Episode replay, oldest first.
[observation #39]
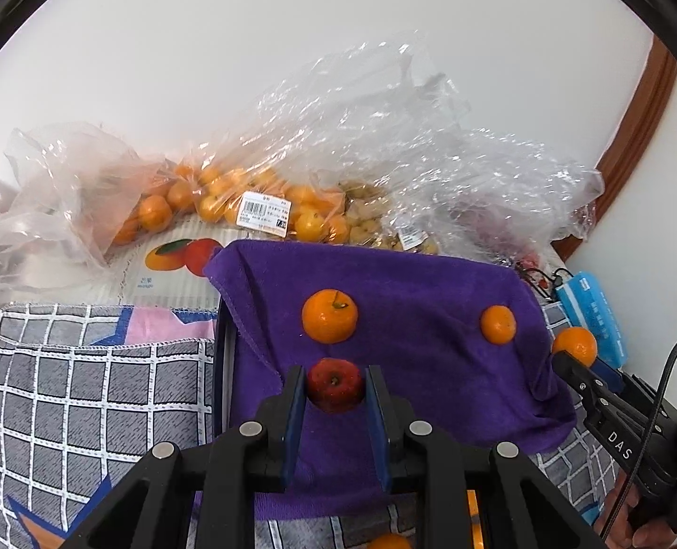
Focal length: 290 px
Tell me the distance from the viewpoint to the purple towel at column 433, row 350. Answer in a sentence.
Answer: Looking through the camera, the purple towel at column 433, row 350 is about 0.249 meters away.
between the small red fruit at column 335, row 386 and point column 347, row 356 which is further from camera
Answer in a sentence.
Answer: Depth comparison of the small red fruit at column 335, row 386 and point column 347, row 356: the farther is point column 347, row 356.
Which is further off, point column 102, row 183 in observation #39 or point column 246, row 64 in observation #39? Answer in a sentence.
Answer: Depth comparison of point column 102, row 183 in observation #39 and point column 246, row 64 in observation #39: the farther is point column 246, row 64 in observation #39.
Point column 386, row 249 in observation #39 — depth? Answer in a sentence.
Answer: Point column 386, row 249 in observation #39 is at a depth of 0.302 meters.
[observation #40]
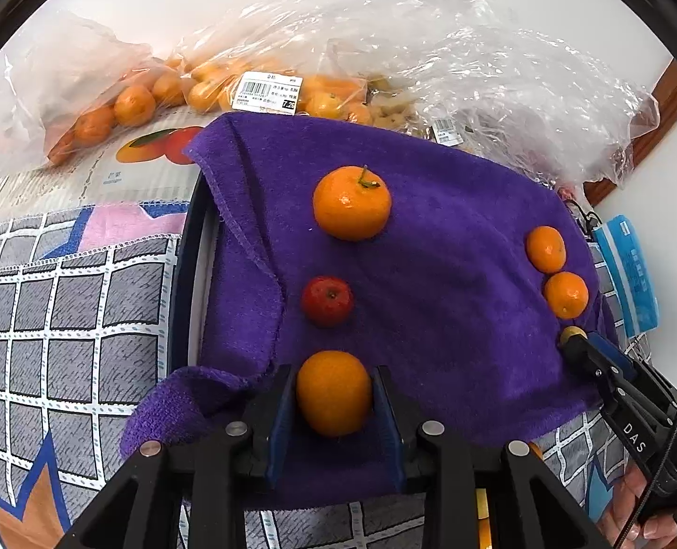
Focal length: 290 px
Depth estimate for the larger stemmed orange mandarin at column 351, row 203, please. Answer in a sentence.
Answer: The distance from the camera to the larger stemmed orange mandarin at column 351, row 203 comes out to 0.144 meters.
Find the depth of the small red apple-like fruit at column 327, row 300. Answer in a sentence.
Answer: The small red apple-like fruit at column 327, row 300 appears at a camera distance of 0.130 meters.
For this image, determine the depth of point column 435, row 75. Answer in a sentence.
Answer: Point column 435, row 75 appears at a camera distance of 0.204 meters.
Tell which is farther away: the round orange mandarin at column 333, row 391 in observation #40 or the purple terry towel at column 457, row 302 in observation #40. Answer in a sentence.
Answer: In terms of distance to the camera, between the round orange mandarin at column 333, row 391 in observation #40 and the purple terry towel at column 457, row 302 in observation #40 the larger belongs to the purple terry towel.
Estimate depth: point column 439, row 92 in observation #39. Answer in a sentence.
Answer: The estimated depth of point column 439, row 92 in observation #39 from the camera is 0.291 meters.
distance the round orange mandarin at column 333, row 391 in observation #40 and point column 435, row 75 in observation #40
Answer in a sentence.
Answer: Measured in 3D, the distance from the round orange mandarin at column 333, row 391 in observation #40 to point column 435, row 75 in observation #40 is 0.262 meters.
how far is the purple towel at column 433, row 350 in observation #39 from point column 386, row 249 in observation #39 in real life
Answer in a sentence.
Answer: The distance from point column 386, row 249 in observation #39 to the purple towel at column 433, row 350 in observation #39 is 0.115 meters.
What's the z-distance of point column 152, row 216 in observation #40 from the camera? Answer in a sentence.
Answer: The distance from the camera to point column 152, row 216 in observation #40 comes out to 0.148 meters.
